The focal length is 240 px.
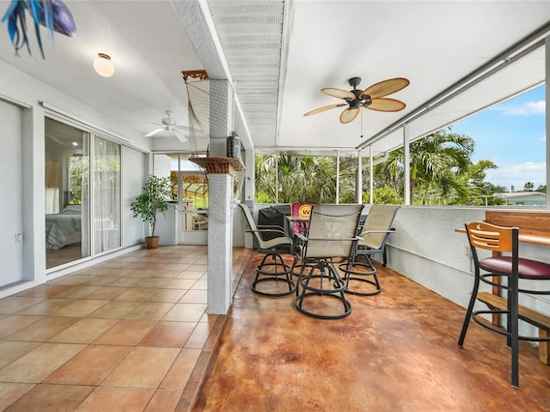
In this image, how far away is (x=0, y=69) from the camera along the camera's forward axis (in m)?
2.52

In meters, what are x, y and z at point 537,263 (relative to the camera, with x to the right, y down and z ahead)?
(1.71, 0.37, 1.62)

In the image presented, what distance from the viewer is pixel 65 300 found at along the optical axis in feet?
8.08

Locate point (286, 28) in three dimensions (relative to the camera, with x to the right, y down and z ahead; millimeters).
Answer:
(81, -1340, 1834)

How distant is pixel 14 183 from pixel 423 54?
4.61 meters

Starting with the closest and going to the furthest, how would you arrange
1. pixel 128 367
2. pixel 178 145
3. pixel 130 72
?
pixel 128 367
pixel 130 72
pixel 178 145

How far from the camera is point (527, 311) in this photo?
5.51 feet

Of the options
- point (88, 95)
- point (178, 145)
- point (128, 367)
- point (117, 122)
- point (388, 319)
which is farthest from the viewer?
point (178, 145)

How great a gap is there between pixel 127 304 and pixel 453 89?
171 inches

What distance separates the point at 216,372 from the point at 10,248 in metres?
2.97

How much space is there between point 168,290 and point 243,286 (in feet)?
2.87

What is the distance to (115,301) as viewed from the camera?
8.07 ft

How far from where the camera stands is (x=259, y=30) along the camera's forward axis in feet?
6.01

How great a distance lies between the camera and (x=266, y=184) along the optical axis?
6.53 meters

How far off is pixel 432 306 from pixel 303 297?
4.39ft

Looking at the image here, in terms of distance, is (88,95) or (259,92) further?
(88,95)

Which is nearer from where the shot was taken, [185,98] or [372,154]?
[185,98]

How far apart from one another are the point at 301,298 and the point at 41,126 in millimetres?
3753

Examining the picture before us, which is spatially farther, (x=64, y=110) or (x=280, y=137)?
(x=280, y=137)

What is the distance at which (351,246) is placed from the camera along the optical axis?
2432 millimetres

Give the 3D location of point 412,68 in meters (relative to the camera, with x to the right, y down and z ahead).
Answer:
(1.44, -1.45, 2.59)

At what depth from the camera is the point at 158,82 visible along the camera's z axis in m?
3.07

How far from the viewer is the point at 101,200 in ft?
13.7
